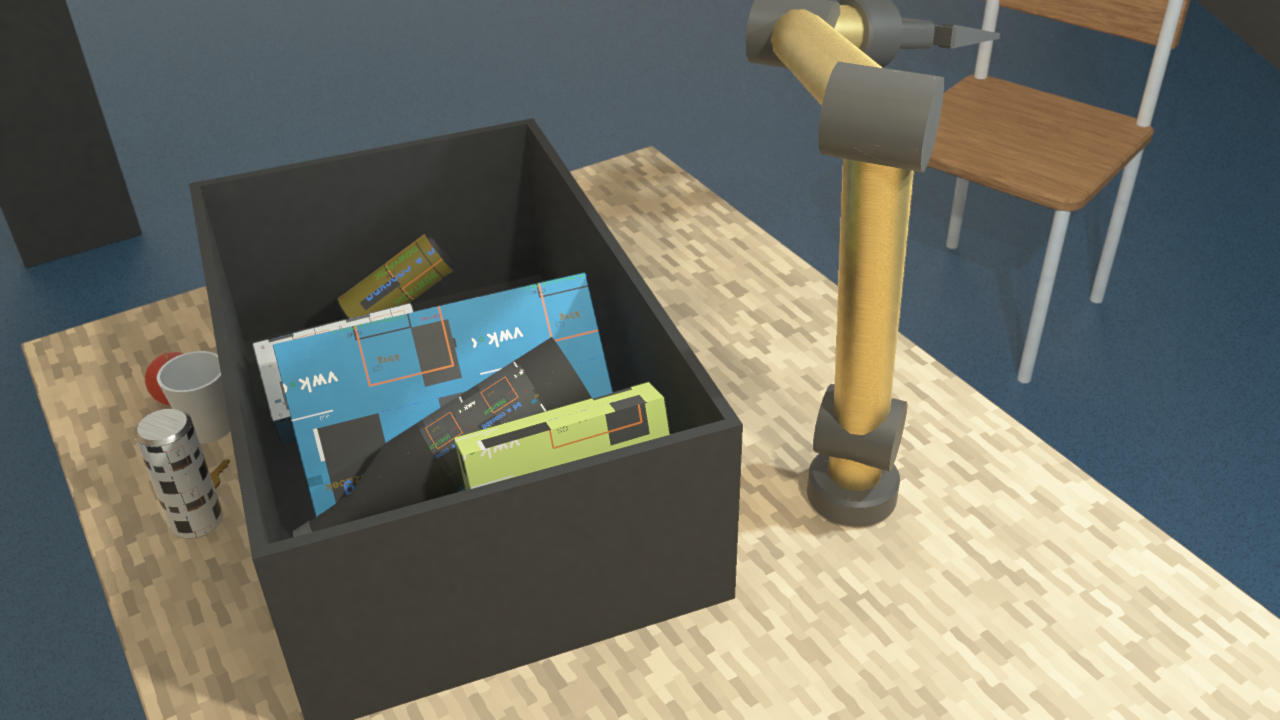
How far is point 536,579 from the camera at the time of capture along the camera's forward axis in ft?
3.314

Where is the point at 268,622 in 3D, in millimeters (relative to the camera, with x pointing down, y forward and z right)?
(246, 1116, -348)

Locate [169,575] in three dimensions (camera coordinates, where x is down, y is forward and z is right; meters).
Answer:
(0.211, 1.164, -0.460)

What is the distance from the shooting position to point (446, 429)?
1.093 m

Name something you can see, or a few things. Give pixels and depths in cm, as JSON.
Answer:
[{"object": "cup", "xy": [199, 399], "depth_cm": 126.8}]

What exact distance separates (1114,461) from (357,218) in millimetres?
1658

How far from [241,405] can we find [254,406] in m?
0.254

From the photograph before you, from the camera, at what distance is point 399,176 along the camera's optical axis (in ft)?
4.598

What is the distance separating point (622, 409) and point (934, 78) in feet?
1.276

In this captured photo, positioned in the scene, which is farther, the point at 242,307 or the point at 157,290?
the point at 157,290

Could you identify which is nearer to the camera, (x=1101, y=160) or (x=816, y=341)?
(x=816, y=341)

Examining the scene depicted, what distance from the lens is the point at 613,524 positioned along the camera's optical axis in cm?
100.5

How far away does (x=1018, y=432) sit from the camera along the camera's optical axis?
1.303 m

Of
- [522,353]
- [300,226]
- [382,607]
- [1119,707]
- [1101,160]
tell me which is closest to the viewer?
[382,607]

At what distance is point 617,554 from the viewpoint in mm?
1029

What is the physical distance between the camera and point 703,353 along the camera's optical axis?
1.423 metres

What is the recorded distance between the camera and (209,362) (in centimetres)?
131.3

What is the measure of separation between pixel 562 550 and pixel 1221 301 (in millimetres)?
2328
